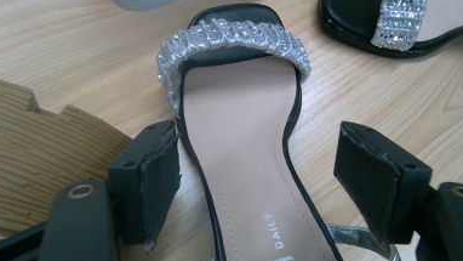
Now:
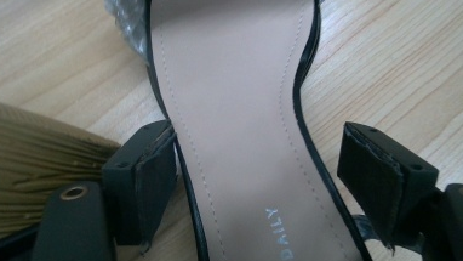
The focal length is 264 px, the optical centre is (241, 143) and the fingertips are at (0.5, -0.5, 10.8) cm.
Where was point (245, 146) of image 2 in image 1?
[249, 174]
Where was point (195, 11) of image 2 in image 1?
[215, 84]
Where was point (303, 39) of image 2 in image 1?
[289, 106]
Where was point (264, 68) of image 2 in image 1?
[262, 124]
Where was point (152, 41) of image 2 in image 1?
[183, 102]
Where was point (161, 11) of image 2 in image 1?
[192, 83]
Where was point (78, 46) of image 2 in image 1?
[125, 103]
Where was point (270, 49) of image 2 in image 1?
[266, 112]
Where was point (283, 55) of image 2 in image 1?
[275, 116]
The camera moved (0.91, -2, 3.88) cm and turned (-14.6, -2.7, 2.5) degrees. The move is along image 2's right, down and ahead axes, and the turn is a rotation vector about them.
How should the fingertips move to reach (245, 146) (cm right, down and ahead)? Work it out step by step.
Match in image 1: (249, 174)
Lens distortion: small
Corrected for the turn = (249, 174) rotated by (14.6, 2.7, -2.5) degrees = (261, 106)
Shift in y = 106 - 146 = -40 px
Pixels from centre = 106 - 143 = -37 px
Depth = (focal length * move down - pixels from centre * move ahead) / shift = (264 * (-2) - (-37) * 3.88) / (-40) = (-528 - (-143.56)) / (-40) = -384.44 / (-40) = 9.6 cm
Right of the camera = (x - centre x) * depth / focal length = (245 - 241) * 9.6 / 264 = 0.1 cm
Down from the camera = (y - centre y) * depth / focal length = (146 - 143) * 9.6 / 264 = 0.1 cm
From the fingertips = (right, down, depth) - fingertips = (0.1, 0.1, 9.6) - (0.5, -0.5, 10.8) = (-0.4, 0.6, -1.2) cm
Between the fingers? yes
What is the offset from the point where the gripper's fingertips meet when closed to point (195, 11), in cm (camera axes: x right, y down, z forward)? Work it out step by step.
Match in image 1: (215, 84)
Lens distortion: small
Corrected for the turn = (215, 84) rotated by (14.6, 2.7, -2.5) degrees = (221, 9)
Shift in x = 221 - 195 = 26 px
Pixels from centre = 221 - 241 = -20 px
Depth = (focal length * move right - pixels from centre * move ahead) / shift = (264 * 0.91 - (-20) * 3.88) / 26 = (240.24 - (-77.6)) / 26 = 317.84 / 26 = 12.2 cm
Right of the camera = (x - centre x) * depth / focal length = (195 - 241) * 12.2 / 264 = -2.1 cm
Down from the camera = (y - centre y) * depth / focal length = (11 - 143) * 12.2 / 264 = -6.1 cm
From the fingertips = (right, down, depth) - fingertips = (-2.1, -6.1, 12.2) - (0.5, -0.5, 10.8) = (-2.6, -5.6, 1.4) cm
Between the fingers? no
